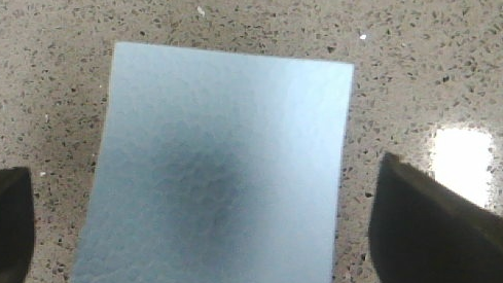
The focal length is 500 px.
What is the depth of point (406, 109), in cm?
22.6
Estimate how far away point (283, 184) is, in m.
0.11
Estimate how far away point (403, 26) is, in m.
0.23
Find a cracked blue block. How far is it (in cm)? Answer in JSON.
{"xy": [211, 225], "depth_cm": 11.4}
